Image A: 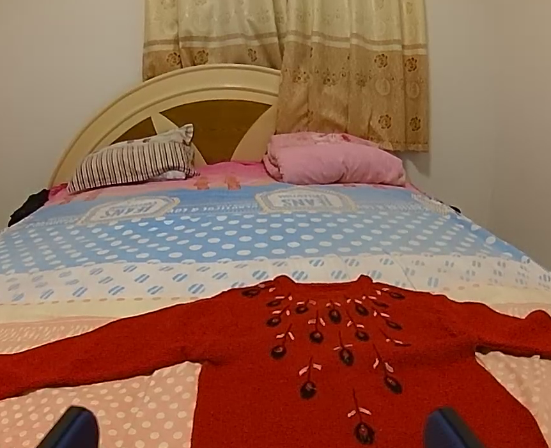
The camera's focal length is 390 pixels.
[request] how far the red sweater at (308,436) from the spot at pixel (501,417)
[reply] 21.8 cm
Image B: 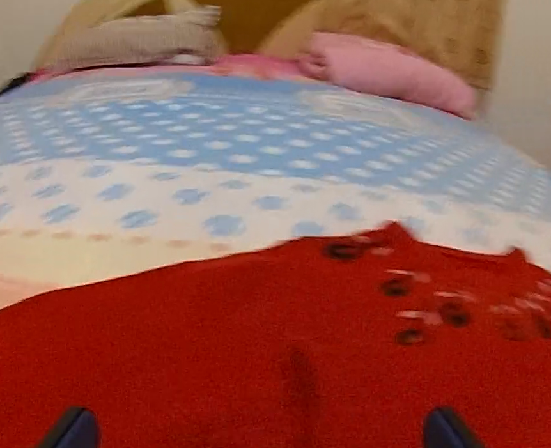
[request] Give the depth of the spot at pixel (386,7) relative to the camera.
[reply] 144.9 cm
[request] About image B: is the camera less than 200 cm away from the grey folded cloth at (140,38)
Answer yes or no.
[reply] Yes
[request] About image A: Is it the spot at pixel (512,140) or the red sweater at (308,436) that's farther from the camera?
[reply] The spot at pixel (512,140)
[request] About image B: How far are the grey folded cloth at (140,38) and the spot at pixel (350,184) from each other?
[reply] 119.6 cm
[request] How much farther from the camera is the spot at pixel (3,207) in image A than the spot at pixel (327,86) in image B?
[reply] 92.8 cm
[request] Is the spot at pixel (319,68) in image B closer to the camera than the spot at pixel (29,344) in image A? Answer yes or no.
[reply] No
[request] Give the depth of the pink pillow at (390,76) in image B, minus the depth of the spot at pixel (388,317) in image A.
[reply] 58.4 cm
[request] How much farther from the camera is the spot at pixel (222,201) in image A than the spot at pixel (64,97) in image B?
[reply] 46.5 cm
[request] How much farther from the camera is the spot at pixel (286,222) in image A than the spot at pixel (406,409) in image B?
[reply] 88.4 cm
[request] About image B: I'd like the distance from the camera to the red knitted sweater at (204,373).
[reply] 18.8 cm
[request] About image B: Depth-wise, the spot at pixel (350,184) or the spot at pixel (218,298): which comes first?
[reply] The spot at pixel (218,298)
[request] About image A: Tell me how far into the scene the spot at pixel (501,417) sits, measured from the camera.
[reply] 33.9 cm
